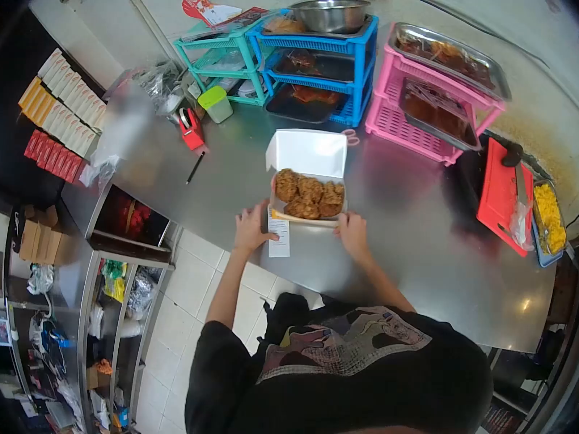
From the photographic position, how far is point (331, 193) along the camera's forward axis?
1.739ft

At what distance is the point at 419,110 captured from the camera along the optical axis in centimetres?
41.2

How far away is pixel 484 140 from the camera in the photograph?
519 mm

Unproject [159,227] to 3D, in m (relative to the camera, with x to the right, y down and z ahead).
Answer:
(-1.028, 0.079, 1.558)

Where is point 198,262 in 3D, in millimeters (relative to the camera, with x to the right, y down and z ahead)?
(-645, 320, 1469)

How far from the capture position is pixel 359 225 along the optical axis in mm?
462

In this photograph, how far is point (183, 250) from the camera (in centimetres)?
147.0

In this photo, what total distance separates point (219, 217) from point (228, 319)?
80.1cm

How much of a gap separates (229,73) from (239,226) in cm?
51.1

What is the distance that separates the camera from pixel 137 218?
3.994 feet

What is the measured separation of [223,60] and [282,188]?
0.567 metres

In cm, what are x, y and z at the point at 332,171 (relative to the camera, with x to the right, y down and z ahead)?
(10.7, -11.5, 54.6)

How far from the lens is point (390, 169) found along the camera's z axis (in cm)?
64.7

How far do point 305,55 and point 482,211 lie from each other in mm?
701

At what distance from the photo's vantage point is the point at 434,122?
403 mm

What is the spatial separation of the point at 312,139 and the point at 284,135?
7.1 centimetres

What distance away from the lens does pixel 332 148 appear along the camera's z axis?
1.693ft

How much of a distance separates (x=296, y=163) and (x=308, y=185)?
69mm
